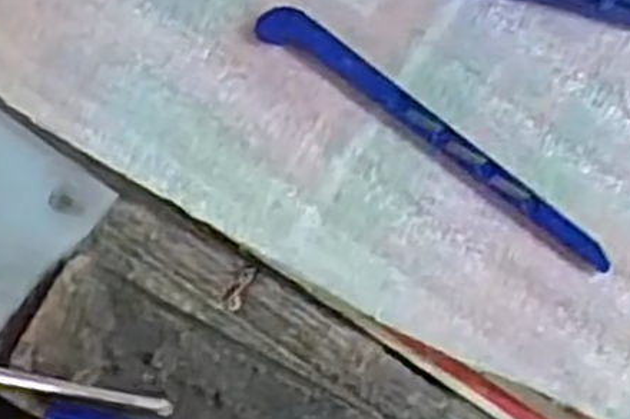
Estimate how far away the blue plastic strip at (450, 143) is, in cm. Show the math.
Opposite edges: (260, 15), (607, 257)
Physical size ≈ 12.3 cm
Size in the image = sqrt((607 - 260)^2 + (257 - 15)^2) = 423 px
Focal length ≈ 1060 px
Depth = focal length * physical size / size in the image = 1060 * 12.3 / 423 = 30.8 cm
